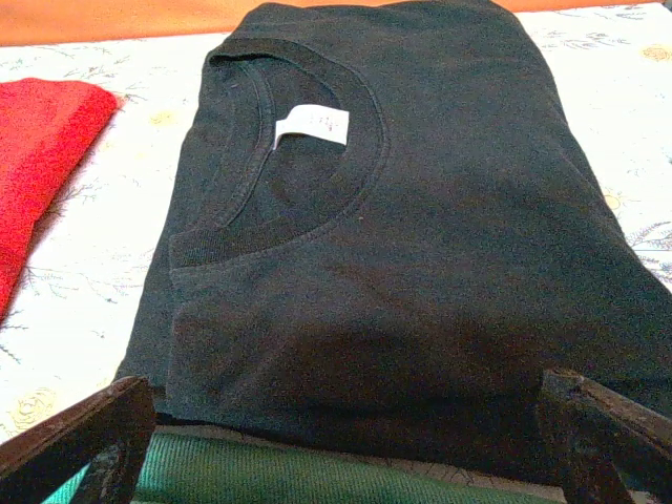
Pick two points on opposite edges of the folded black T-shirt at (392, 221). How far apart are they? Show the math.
Real size ≈ 23.1 cm
Opposite edges: (174, 187), (639, 260)
Apparent size = sqrt((639 - 174)^2 + (260 - 187)^2) = 471 px
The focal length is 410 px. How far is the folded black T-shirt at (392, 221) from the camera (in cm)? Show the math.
Distance from the camera = focal length * real size / apparent size = 410 * 23.1 / 471 = 20.1 cm
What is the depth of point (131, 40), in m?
0.361
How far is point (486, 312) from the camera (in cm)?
16.8
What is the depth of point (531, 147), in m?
0.224
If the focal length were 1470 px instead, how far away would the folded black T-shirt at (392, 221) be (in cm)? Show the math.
Distance from the camera = focal length * real size / apparent size = 1470 * 23.1 / 471 = 72.1 cm
